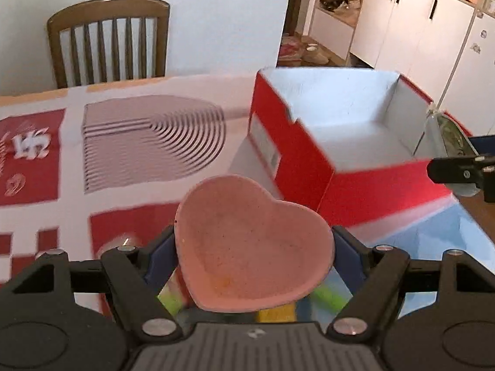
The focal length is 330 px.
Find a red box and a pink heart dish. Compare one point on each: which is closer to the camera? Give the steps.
Red box: pixel (337, 135), depth ≈ 54.6 cm
Pink heart dish: pixel (250, 251), depth ≈ 13.9 cm
Comparison: 13.9 < 54.6
Closer to the camera: pink heart dish
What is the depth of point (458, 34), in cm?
169.1
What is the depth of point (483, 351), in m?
0.043
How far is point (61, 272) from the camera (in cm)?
7.6
